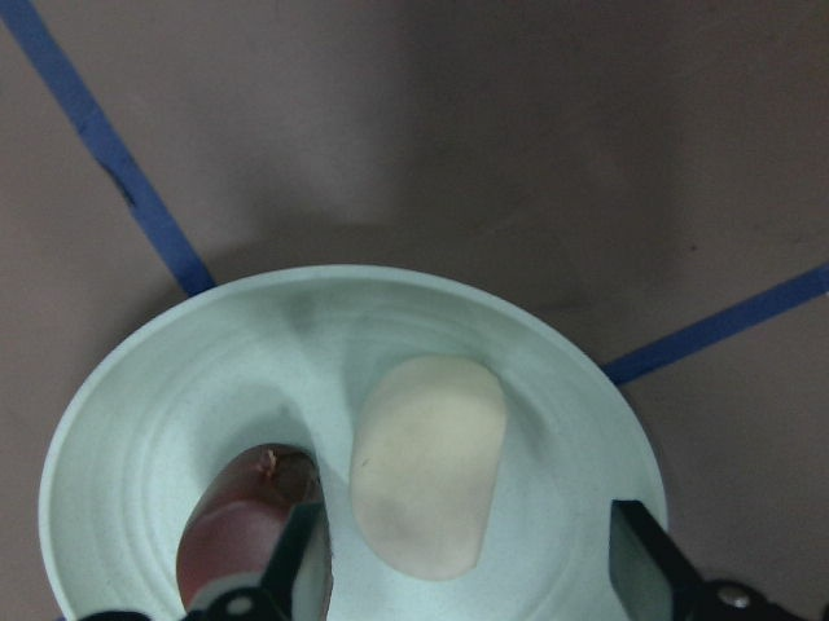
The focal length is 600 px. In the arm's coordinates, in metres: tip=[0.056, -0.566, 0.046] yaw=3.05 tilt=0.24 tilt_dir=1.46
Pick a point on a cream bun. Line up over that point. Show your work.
Cream bun: at (428, 480)
Spot straight below the gripper: (462, 509)
Offset right in the image: about -0.010 m
Offset up in the image: about 0.008 m
Image right, in the arm's axes = (cos(yaw), sin(yaw)) = (cos(3.05), sin(3.05)) = (-0.996, 0.091)
Image up, in the arm's axes = (-sin(yaw), cos(yaw)) = (-0.091, -0.996)
Move = offset right * image right + offset up * image up = -0.010 * (-0.996, 0.091) + 0.008 * (-0.091, -0.996) = (0.009, -0.009) m
Goal = tip + move = (0.056, -0.566) + (0.009, -0.009) = (0.065, -0.575) m
Distance to move = sqrt(0.009^2 + (-0.009)^2) = 0.013 m
Lined up to begin with (within 0.02 m)? 0.013 < 0.02, so yes
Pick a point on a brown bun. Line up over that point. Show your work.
Brown bun: at (240, 537)
Spot straight below the gripper: (462, 509)
Offset right in the image: about -0.063 m
Offset up in the image: about -0.010 m
Image right, in the arm's axes = (cos(yaw), sin(yaw)) = (cos(3.05), sin(3.05)) = (-0.996, 0.091)
Image up, in the arm's axes = (-sin(yaw), cos(yaw)) = (-0.091, -0.996)
Move = offset right * image right + offset up * image up = -0.063 * (-0.996, 0.091) + (-0.010) * (-0.091, -0.996) = (0.064, 0.004) m
Goal = tip + move = (0.056, -0.566) + (0.064, 0.004) = (0.120, -0.562) m
Distance to move = sqrt(0.064^2 + 0.004^2) = 0.064 m
Lined up to begin with (within 0.02 m)? 0.064 >= 0.02, so no
